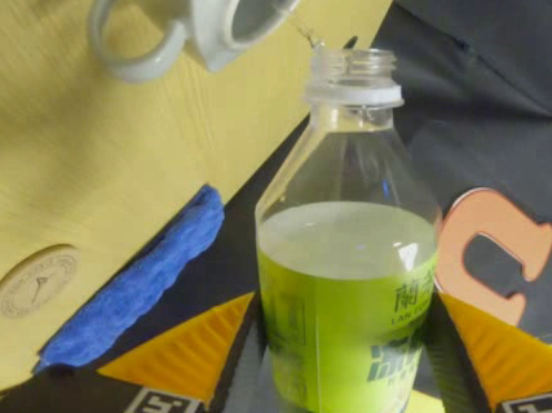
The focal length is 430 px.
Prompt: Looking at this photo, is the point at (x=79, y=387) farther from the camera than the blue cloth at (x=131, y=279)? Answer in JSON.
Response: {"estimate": false}

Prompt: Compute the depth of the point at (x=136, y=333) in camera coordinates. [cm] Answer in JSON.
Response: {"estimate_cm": 62.4}

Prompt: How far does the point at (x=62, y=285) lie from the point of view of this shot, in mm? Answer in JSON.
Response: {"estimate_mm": 382}

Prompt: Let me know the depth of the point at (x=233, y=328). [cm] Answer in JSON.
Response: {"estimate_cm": 12.9}

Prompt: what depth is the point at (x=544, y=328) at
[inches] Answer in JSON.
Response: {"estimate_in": 30.9}

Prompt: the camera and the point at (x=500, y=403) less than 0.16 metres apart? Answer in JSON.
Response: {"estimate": true}

